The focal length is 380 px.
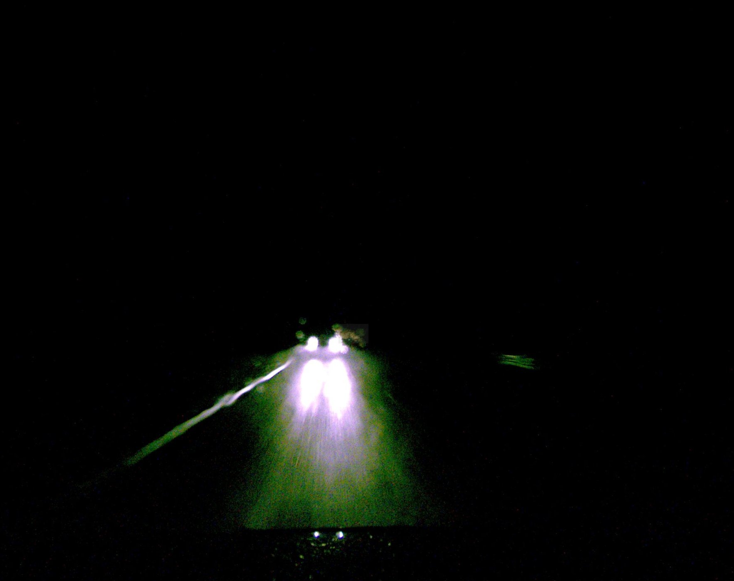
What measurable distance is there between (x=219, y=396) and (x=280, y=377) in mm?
5358

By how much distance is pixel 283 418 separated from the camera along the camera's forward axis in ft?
23.7

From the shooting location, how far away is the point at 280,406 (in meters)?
8.50

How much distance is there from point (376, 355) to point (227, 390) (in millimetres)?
16384

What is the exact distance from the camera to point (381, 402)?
9083 millimetres

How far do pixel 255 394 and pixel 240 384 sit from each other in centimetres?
97

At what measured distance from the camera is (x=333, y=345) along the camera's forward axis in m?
26.0

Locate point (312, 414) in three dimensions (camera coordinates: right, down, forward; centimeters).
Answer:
(-111, 254, 752)

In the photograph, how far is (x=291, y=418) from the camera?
7.24m

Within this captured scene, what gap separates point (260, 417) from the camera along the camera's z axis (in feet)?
23.8

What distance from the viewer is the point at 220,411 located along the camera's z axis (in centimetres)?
772

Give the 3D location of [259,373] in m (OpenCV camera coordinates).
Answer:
(-4.09, 3.14, 13.95)

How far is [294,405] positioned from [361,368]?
904 cm

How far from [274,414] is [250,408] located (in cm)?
97

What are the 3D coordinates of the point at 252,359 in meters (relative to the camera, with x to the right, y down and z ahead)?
(-5.53, 3.31, 17.70)

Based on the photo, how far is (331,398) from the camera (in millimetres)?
9450

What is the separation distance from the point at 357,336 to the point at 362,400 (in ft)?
183

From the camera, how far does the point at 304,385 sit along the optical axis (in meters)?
11.8
